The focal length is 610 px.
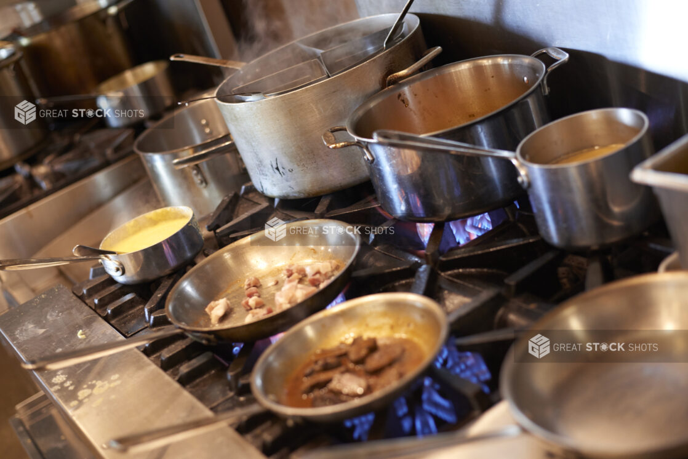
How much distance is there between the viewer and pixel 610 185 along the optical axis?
83cm

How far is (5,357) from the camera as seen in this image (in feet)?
10.1

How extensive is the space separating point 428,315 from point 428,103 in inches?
24.1

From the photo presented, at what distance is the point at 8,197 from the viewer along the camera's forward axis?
2281mm

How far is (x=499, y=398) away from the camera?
786mm

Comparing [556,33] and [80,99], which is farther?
[80,99]

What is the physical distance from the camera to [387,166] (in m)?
1.11

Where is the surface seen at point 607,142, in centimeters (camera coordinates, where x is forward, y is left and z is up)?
(94, -41, 13)

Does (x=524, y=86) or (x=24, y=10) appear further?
(x=24, y=10)

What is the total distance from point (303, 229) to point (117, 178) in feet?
4.44

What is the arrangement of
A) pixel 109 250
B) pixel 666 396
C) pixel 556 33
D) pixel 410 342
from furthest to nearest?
pixel 109 250
pixel 556 33
pixel 410 342
pixel 666 396

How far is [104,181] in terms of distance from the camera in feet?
7.74

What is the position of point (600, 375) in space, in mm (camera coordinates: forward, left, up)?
(732, -308, -175)

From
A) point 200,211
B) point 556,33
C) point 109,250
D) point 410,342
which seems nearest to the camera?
point 410,342

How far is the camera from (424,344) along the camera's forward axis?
0.87 m

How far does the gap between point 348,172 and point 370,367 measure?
63 centimetres

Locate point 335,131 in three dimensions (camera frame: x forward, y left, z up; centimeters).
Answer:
(129, 2, 21)

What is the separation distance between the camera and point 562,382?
73cm

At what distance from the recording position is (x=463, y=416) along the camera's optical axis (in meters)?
0.78

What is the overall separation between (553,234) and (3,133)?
2246 mm

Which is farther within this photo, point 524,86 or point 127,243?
point 127,243

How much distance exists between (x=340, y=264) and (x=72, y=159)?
167 centimetres

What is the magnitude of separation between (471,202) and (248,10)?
5.86ft
